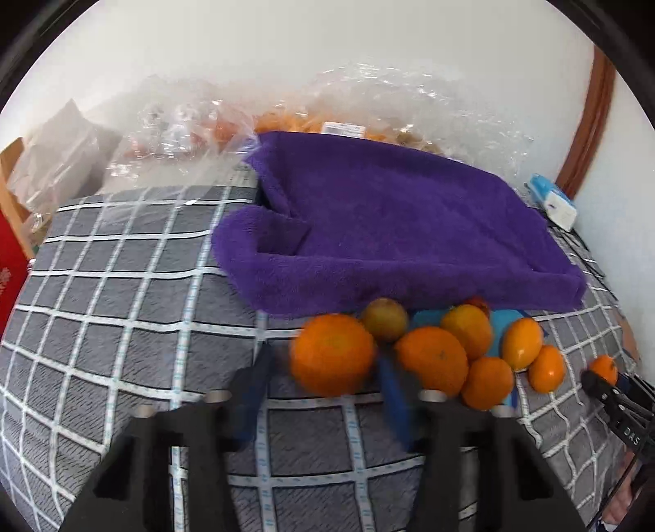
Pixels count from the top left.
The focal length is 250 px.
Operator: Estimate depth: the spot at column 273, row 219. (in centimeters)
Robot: approx. 14.5 cm
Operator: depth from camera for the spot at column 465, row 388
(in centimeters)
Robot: approx. 11.1 cm
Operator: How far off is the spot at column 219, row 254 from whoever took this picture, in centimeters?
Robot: approx. 12.5 cm
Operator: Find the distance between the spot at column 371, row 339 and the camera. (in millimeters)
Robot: approx. 112 mm
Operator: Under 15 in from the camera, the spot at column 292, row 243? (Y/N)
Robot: Y
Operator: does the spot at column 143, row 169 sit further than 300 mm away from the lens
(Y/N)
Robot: N
